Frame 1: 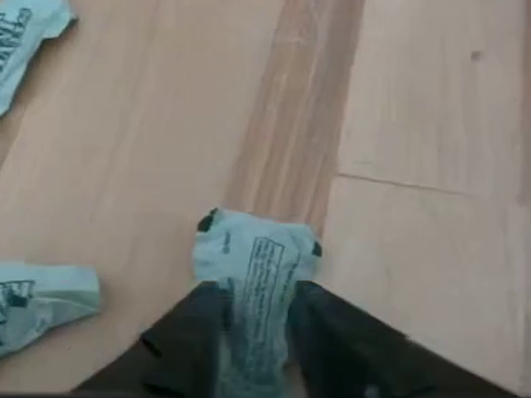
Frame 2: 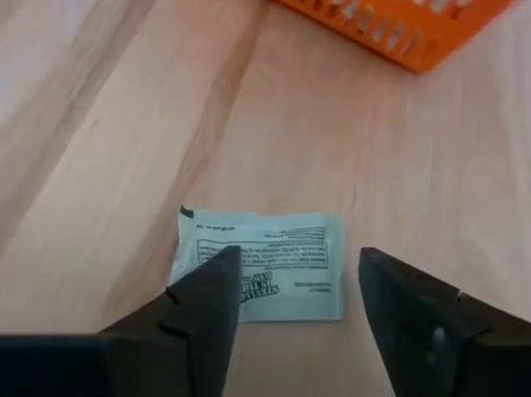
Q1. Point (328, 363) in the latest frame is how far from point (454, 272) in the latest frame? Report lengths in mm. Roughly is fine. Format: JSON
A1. {"answer_mm": 52}

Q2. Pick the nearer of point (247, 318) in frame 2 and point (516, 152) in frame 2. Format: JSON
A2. {"answer": "point (247, 318) in frame 2"}

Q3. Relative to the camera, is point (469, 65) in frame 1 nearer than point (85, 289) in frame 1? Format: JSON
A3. {"answer": false}

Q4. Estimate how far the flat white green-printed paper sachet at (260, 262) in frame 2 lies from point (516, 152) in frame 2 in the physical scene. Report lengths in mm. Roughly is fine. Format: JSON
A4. {"answer_mm": 113}

